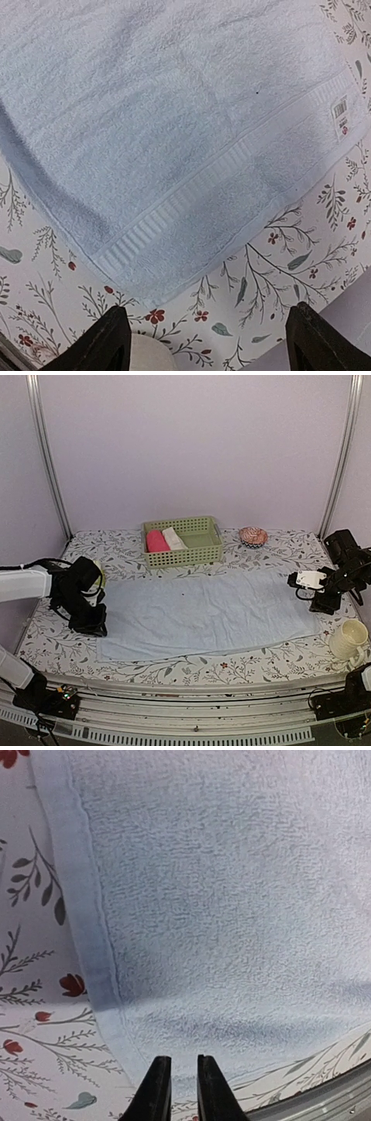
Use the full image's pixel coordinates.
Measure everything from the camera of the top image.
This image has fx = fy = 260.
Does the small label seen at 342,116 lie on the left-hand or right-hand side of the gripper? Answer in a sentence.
From the hand's current position, the small label seen at 342,116 is to the right.

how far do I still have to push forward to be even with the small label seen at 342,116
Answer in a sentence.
The gripper's remaining advance to be level with the small label seen at 342,116 is 200 mm.

